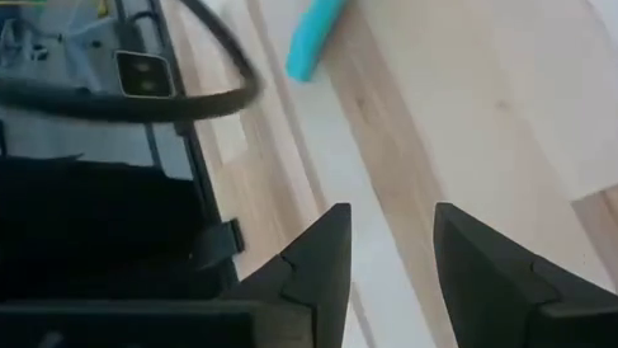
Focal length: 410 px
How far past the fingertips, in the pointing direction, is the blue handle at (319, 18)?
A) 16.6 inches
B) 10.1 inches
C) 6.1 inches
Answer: C
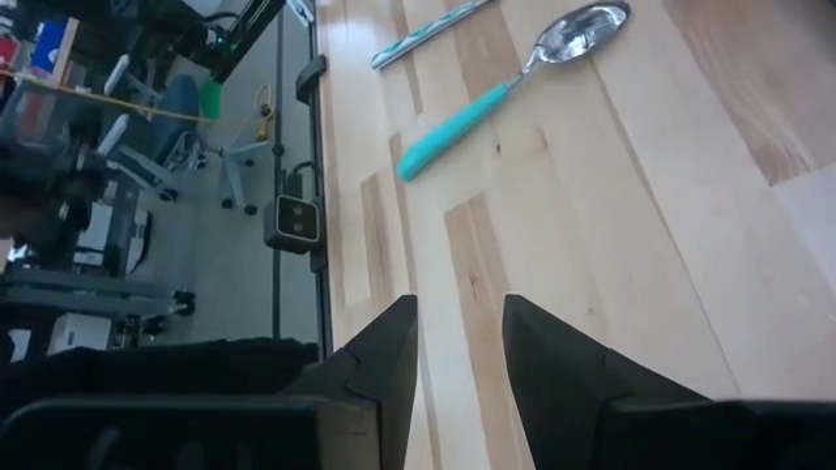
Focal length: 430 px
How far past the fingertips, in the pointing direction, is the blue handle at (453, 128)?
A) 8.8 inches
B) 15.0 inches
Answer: A
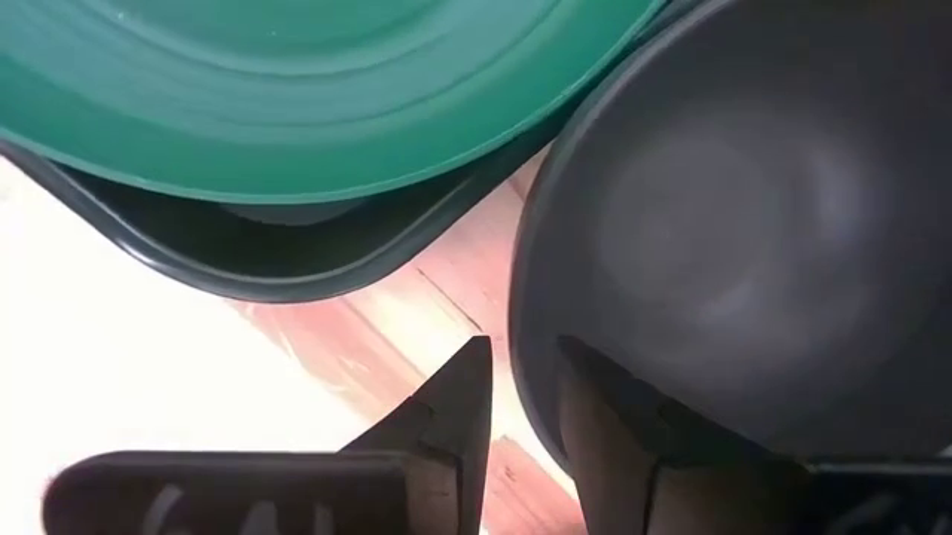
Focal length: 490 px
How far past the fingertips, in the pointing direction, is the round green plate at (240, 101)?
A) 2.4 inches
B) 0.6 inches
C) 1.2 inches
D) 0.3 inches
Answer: A
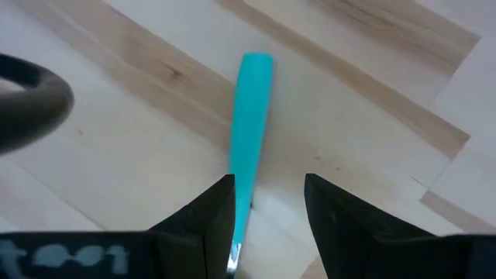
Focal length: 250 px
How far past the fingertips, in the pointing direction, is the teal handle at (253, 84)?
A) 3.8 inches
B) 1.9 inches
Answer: B
